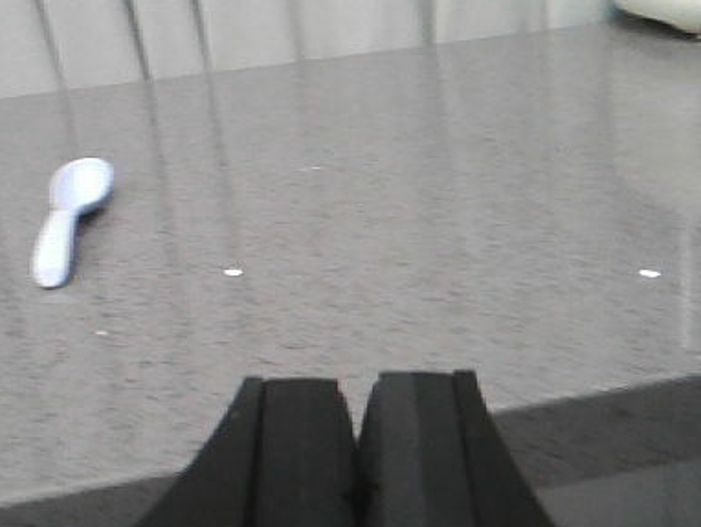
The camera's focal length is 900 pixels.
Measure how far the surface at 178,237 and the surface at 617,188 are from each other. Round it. 26 cm
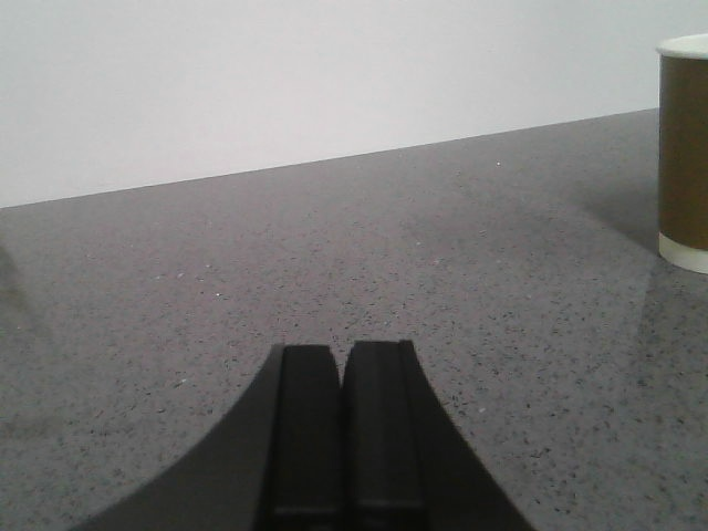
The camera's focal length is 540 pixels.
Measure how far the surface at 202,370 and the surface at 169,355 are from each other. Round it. 3 cm
